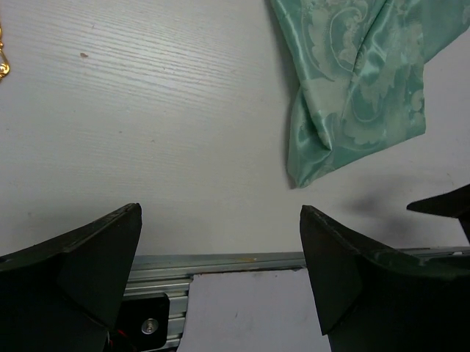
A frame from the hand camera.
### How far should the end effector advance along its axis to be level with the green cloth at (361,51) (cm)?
30.2

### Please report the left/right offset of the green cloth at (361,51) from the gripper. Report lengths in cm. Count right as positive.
18.4

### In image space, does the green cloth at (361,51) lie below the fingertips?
no

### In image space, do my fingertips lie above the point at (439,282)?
yes

